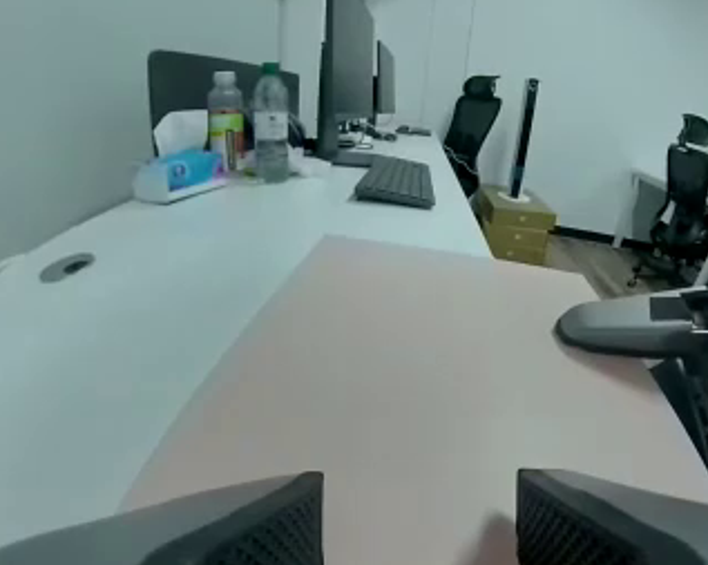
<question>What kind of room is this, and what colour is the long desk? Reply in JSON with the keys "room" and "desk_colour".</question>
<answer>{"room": "office", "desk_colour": "white"}</answer>
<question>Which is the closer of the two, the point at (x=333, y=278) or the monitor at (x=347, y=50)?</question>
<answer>The point at (x=333, y=278)</answer>
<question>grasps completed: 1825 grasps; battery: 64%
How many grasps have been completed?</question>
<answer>1825 grasps have been completed.</answer>
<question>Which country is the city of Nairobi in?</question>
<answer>Nairobi is in Kenya.</answer>
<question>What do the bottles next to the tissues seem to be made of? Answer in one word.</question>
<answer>Plastic</answer>
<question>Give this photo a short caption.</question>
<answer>Robot gripper over an office desk</answer>
